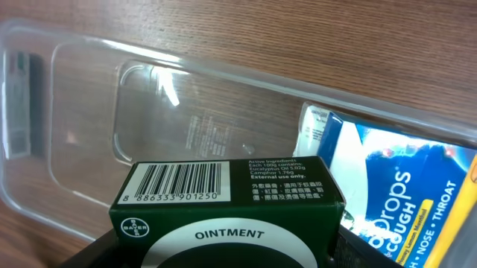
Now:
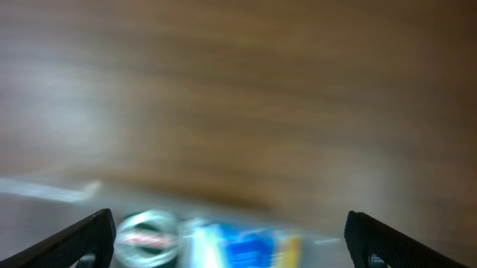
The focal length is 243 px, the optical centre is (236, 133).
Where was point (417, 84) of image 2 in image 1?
out of view
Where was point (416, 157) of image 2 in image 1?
out of view
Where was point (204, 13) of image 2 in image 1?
out of view
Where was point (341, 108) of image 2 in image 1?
out of view
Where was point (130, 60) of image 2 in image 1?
out of view
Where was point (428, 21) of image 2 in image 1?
out of view
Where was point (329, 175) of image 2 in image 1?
out of view
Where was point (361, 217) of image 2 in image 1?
on the gripper
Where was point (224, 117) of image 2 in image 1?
out of view
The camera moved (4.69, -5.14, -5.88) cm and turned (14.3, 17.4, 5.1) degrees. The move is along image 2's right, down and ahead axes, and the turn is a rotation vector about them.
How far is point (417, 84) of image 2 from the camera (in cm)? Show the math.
Match in image 1: out of view, so can't triangulate
Depth ≈ 30.9 cm
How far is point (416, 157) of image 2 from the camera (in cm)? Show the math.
Match in image 1: out of view, so can't triangulate
Depth ≈ 30.4 cm
